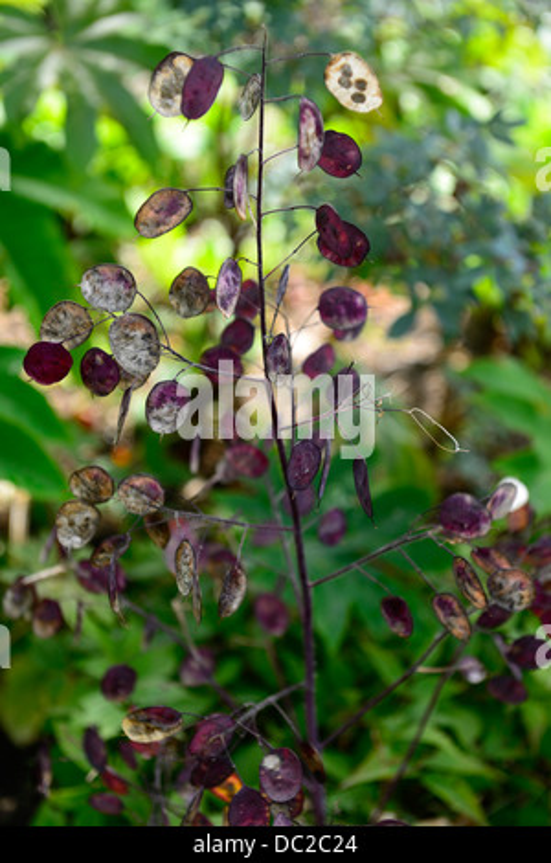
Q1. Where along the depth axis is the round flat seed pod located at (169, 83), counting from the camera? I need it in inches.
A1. The depth is 30.4 in.

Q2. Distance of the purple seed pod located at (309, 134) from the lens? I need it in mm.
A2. The purple seed pod located at (309, 134) sits about 747 mm away.

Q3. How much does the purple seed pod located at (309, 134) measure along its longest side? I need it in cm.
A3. I'd put the purple seed pod located at (309, 134) at 3.9 cm.

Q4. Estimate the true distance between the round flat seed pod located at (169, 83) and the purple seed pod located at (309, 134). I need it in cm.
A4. The distance is about 9.2 cm.

